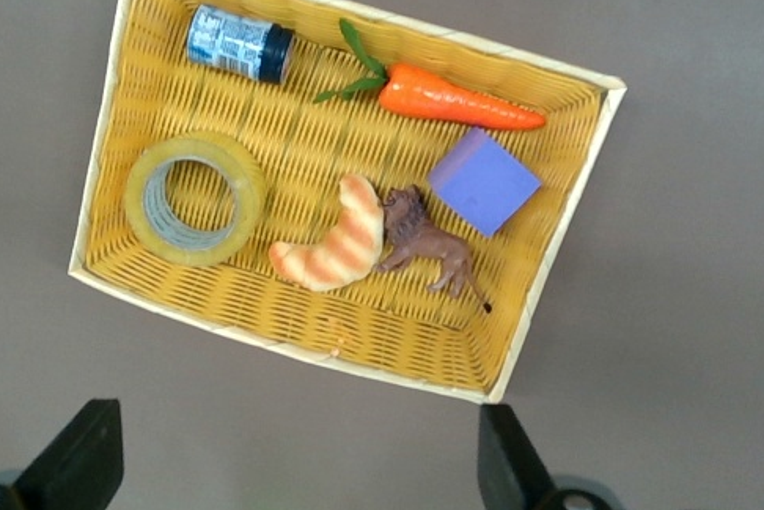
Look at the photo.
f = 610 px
To make the striped croissant bump the purple block near (480, 181) by a sideways shove, should the shove go rightward or leftward, as the camera sees it? Answer: rightward
If the picture were gradually cropped from its right side, which of the tape or the striped croissant would survive longer? Answer: the tape
If the tape and the purple block near (480, 181) were packed in a box in reverse order from how the photo shows them, which side would the tape be on, left or right? Answer: right
